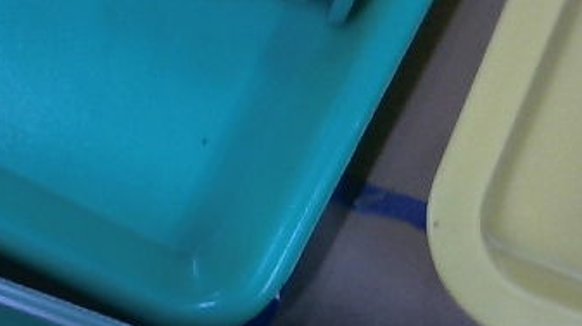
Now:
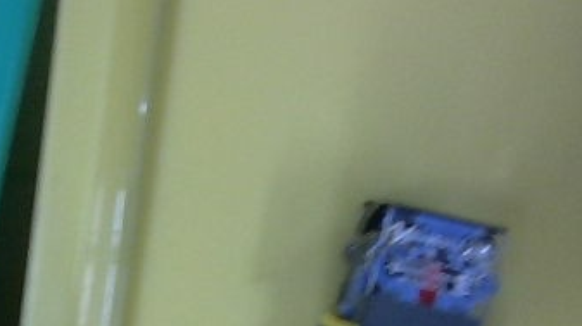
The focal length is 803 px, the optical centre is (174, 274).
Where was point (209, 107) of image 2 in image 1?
out of view
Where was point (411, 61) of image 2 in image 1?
out of view
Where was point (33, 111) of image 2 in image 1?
out of view
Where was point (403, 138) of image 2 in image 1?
out of view
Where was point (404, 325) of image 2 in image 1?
out of view
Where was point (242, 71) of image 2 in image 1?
out of view
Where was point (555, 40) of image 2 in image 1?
out of view
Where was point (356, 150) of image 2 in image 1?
out of view
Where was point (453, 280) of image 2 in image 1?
out of view
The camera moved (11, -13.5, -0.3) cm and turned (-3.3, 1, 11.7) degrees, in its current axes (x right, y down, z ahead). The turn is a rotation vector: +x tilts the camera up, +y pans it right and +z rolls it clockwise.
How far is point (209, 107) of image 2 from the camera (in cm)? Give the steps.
In image 1: out of view, so can't triangulate
Depth by eye ~ 23.0 cm
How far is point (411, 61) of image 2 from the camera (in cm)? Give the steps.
In image 1: out of view, so can't triangulate
Depth by eye ~ 23.0 cm
